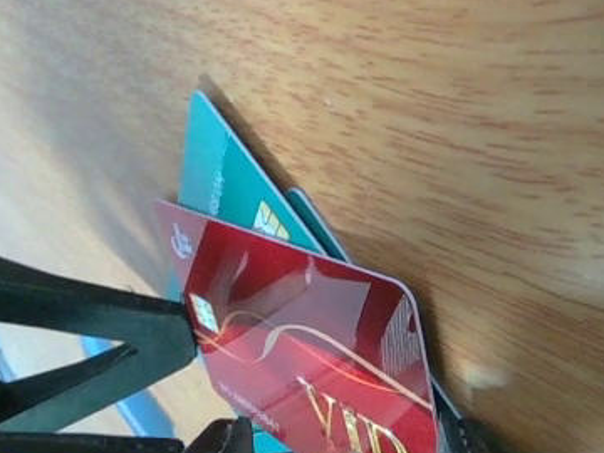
With the spot at pixel x=539, y=220 as zero, what's the depth of the spot at pixel x=247, y=121?
approx. 4.1cm
Find the distance between the spot at pixel x=539, y=220 and the spot at pixel x=247, y=121.
approx. 5.6cm
Depth check: is the spot at pixel x=296, y=245 in front of the spot at pixel x=175, y=339 from the camera's point of view? (Y/N)
Y
How far apart are the spot at pixel x=207, y=328 and the spot at pixel x=373, y=98 in real space, point to point?
approx. 9.1cm
Less than 3.5cm from the camera: is that where the spot at pixel x=373, y=98 is? (Y/N)
N
what is distance of the spot at pixel x=376, y=247 to the camera
approx. 9.5cm
Tell me the distance from the viewpoint to the spot at pixel x=207, y=328.
approx. 15.8cm
